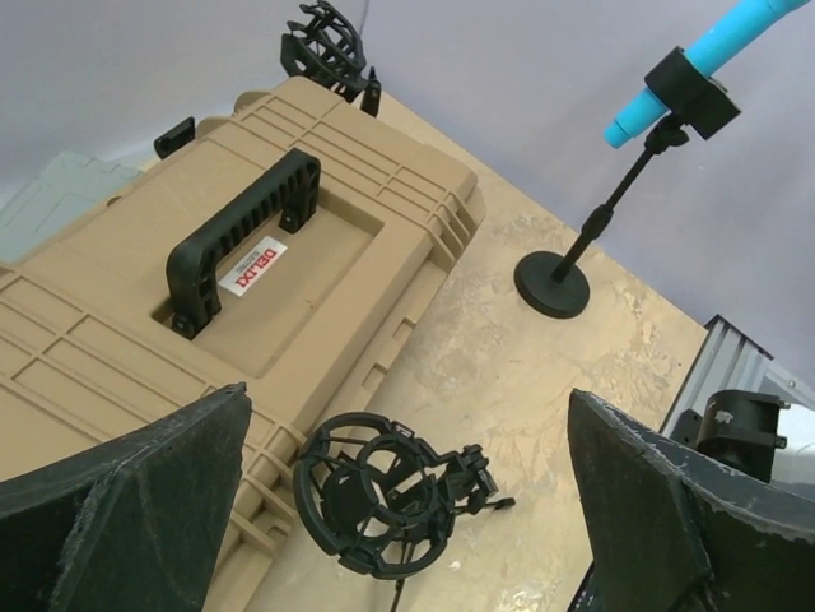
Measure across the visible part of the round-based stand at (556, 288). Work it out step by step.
Physical span ≈ 10.6 cm
Edges: (520, 262), (583, 307)
Apparent span = √((583 - 520)² + (307 - 262)²) = 77 px
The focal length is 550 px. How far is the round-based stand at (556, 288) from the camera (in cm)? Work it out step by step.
Distance from the camera = focal length · physical span / apparent span = 550 · 10.6 / 77 = 75.7 cm
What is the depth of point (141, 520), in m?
0.091
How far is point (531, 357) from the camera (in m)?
0.690
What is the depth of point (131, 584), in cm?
8.8
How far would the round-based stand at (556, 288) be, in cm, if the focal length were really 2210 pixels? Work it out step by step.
Distance from the camera = focal length · physical span / apparent span = 2210 · 10.6 / 77 = 304.2 cm
